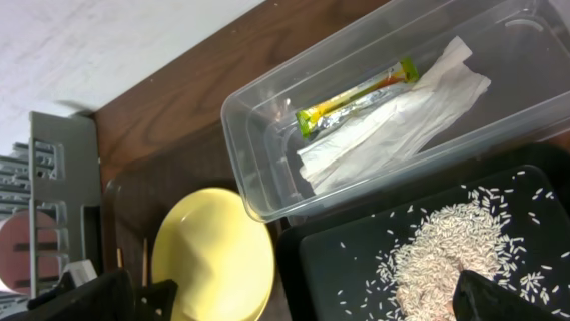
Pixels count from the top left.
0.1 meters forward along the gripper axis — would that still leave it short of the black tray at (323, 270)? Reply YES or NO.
YES.
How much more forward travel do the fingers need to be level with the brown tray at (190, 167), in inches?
14 inches forward.
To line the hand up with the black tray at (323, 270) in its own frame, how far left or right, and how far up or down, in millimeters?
Go 35 millimeters right and 168 millimeters down.
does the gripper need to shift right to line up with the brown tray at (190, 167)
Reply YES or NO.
NO.
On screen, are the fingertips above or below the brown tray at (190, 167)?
In the picture, the fingertips are below the brown tray at (190, 167).
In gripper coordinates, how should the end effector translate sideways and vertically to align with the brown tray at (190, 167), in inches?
It's 6 inches left and 4 inches down.
